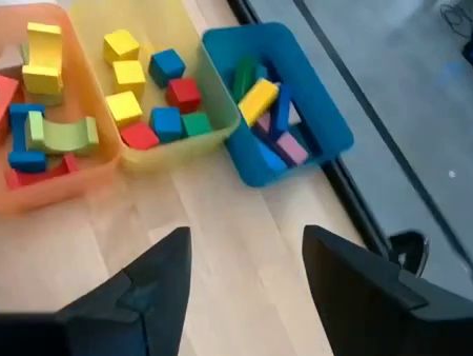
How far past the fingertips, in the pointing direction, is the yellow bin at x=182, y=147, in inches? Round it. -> 9 inches.
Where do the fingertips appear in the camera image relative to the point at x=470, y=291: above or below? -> Above.
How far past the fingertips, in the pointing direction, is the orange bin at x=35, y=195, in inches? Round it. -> 7 inches.
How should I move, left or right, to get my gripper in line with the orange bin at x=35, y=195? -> Left.
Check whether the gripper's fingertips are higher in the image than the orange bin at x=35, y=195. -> No.
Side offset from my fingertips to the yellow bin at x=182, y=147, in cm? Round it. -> Left 4 centimetres.
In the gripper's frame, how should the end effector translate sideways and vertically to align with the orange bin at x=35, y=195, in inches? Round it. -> Left 6 inches, then down 2 inches.
